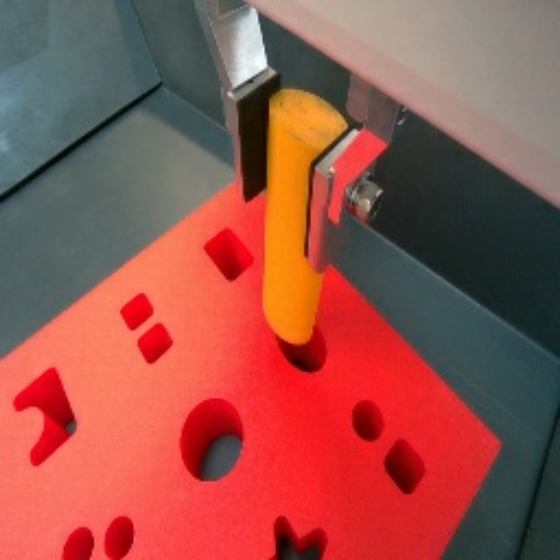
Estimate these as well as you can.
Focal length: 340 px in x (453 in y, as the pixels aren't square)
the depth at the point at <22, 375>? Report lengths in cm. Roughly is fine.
The camera is 21 cm from the point at <22, 375>.

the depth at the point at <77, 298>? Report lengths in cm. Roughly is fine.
The camera is 30 cm from the point at <77, 298>.

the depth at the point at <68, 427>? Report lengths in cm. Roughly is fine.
The camera is 24 cm from the point at <68, 427>.

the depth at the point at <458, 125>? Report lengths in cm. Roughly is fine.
The camera is 7 cm from the point at <458, 125>.

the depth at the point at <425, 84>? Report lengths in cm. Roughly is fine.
The camera is 7 cm from the point at <425, 84>.

